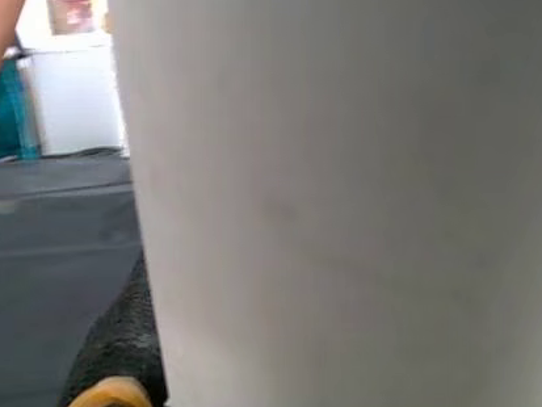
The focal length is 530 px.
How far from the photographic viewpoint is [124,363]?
6.9cm

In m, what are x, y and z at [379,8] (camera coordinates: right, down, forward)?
(0.009, -0.015, 0.041)

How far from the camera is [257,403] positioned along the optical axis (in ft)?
0.20

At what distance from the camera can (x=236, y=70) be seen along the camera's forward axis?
0.152 feet

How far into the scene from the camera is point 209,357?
6.3cm

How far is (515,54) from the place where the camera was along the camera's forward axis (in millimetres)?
43

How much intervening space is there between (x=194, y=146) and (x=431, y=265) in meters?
0.03

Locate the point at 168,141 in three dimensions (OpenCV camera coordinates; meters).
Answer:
(-0.010, -0.006, 0.054)

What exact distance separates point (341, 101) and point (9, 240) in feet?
1.99

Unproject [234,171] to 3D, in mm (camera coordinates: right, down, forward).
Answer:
(-4, -3, 50)

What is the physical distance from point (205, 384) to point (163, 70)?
3.8 centimetres

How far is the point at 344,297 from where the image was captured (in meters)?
0.05

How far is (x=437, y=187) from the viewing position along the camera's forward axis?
4.7cm

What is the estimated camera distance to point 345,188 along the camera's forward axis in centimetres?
4.8

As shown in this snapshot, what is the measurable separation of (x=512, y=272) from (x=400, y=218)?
0.53 inches

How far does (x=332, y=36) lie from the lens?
43 millimetres

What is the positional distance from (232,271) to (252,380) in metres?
0.01

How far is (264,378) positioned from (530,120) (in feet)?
0.13
